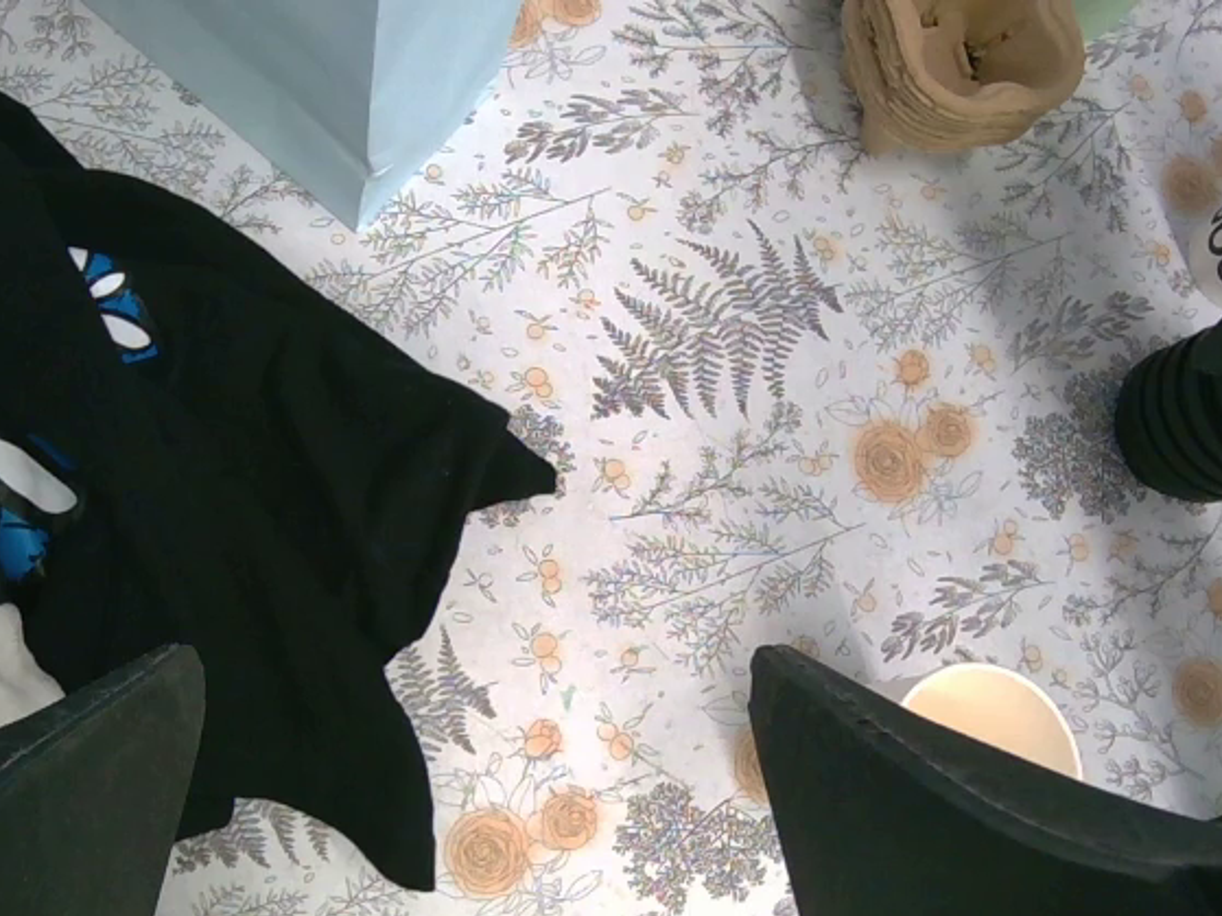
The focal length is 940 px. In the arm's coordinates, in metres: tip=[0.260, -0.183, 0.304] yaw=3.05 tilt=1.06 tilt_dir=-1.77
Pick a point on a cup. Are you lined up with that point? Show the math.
Cup: at (976, 698)
Where the gripper would land if lowered vertically: (368, 681)
Offset right in the picture ≈ 0.242 m
Offset up in the picture ≈ -0.007 m
Picture right, in the arm's axes = (cos(yaw), sin(yaw)) = (cos(3.05), sin(3.05)) = (-0.996, 0.091)
Picture up, in the arm's axes = (-sin(yaw), cos(yaw)) = (-0.091, -0.996)
Move = offset right × picture right + offset up × picture up = 0.242 × (-0.996, 0.091) + (-0.007) × (-0.091, -0.996) = (-0.240, 0.029) m
Target = tip + move = (0.260, -0.183) + (-0.240, 0.029) = (0.020, -0.154) m
Length of the move = √((-0.240)² + 0.029²) = 0.242 m
Lined up (within 0.02 m)? 0.242 ≥ 0.02, so no
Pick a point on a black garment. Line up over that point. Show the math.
Black garment: at (294, 464)
Where the gripper would land if lowered vertically: (368, 681)
Offset right in the picture ≈ -0.035 m
Offset up in the picture ≈ 0.093 m
Picture right, in the arm's axes = (cos(yaw), sin(yaw)) = (cos(3.05), sin(3.05)) = (-0.996, 0.091)
Picture up, in the arm's axes = (-sin(yaw), cos(yaw)) = (-0.091, -0.996)
Move = offset right × picture right + offset up × picture up = -0.035 × (-0.996, 0.091) + 0.093 × (-0.091, -0.996) = (0.026, -0.096) m
Target = tip + move = (0.260, -0.183) + (0.026, -0.096) = (0.286, -0.279) m
Length of the move = √(0.026² + (-0.096)²) = 0.099 m
Already lined up (within 0.02 m)? 0.099 ≥ 0.02, so no
